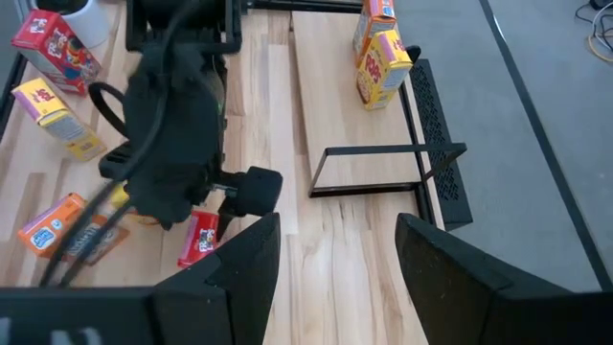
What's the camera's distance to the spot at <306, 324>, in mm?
478
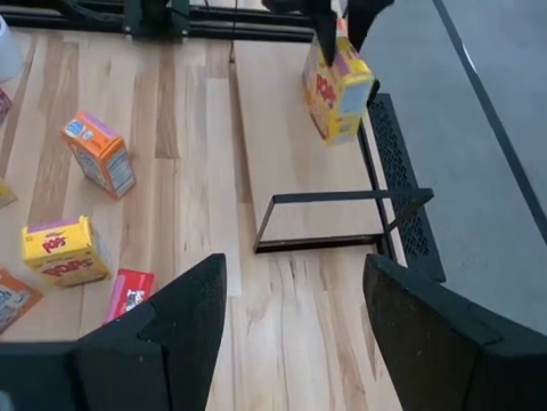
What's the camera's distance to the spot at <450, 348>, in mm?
66
